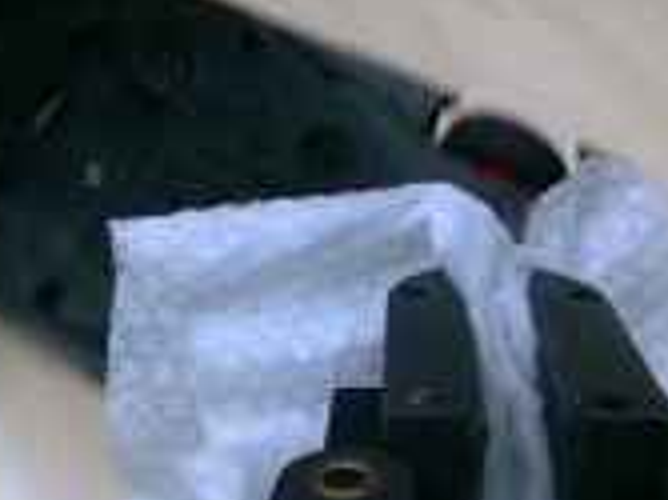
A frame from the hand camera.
Depth of pixel x=606, y=30 from the viewer? Reply in plain English.
Around 7.4 inches.
How far apart are pixel x=2, y=70 and pixel x=366, y=374 in real space, point to point? Reply in plain English.
Estimated: 3.8 inches.
What's the distance to pixel x=366, y=374 from the camera position? Reply in plain English.
Somewhere near 3.5 inches.
camera to pixel x=170, y=302 distance pls
Reply in plain English.
I'd estimate 3.5 inches.
Is it the case that pixel x=586, y=394 lies farther from the camera than pixel x=638, y=154? Reply YES or NO.
NO
